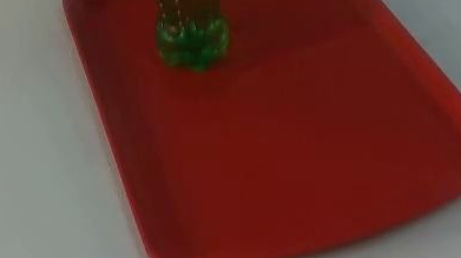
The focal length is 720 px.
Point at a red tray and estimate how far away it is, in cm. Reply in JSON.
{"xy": [328, 133], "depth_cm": 53.8}
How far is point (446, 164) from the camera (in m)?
0.51
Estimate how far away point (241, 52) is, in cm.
60.7
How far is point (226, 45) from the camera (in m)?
0.60
